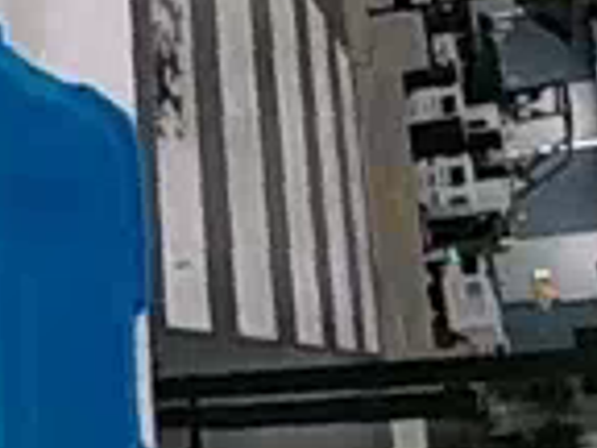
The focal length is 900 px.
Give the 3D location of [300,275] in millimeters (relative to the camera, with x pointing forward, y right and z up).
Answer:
(4594, -11, -258)

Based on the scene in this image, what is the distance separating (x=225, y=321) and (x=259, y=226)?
68.6 centimetres

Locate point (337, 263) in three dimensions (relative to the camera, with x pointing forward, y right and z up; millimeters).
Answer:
(5579, 208, -236)

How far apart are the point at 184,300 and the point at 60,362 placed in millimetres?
2474

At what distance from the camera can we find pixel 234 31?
392.4cm

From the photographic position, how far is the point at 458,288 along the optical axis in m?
9.506

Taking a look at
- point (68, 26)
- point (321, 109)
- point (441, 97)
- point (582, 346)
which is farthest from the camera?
point (441, 97)

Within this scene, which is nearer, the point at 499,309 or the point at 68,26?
the point at 68,26

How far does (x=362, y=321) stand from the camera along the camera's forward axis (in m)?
6.192

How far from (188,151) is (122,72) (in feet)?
8.102

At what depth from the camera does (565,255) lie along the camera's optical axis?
29.529ft

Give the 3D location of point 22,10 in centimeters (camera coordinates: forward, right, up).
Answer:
(57.8, -18.4, 14.3)

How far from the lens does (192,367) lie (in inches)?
117.09

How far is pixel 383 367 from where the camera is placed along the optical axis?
1.721 metres

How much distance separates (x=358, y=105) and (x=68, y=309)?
21.720ft

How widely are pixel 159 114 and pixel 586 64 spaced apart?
235.22 inches

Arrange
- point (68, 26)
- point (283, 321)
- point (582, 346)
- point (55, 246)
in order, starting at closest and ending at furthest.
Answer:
point (55, 246), point (68, 26), point (582, 346), point (283, 321)

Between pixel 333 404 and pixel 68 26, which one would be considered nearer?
pixel 68 26

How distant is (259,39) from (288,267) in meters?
1.098

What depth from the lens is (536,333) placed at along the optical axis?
9431 millimetres

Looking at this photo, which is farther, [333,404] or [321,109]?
[321,109]

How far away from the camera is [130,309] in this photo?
0.533m

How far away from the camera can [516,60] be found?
8142 millimetres
